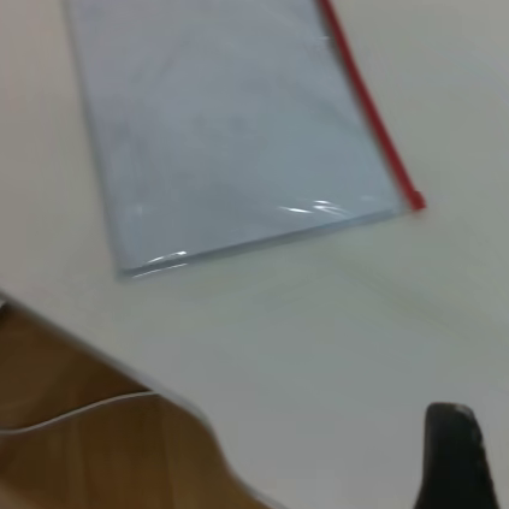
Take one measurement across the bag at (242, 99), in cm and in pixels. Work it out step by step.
True span ≈ 23.1 cm
Opposite edges: (90, 134), (357, 74)
Span in pixels = √((357 − 90)² + (134 − 74)²) = 274 px
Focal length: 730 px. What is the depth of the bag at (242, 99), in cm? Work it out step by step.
Distance from the camera = focal length × true span ÷ span in pixels = 730 × 23.1 ÷ 274 = 61.5 cm
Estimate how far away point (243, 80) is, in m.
0.630
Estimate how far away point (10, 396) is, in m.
1.234
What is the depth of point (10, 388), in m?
1.241
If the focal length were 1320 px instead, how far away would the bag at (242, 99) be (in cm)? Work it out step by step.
Distance from the camera = focal length × true span ÷ span in pixels = 1320 × 23.1 ÷ 274 = 111.3 cm
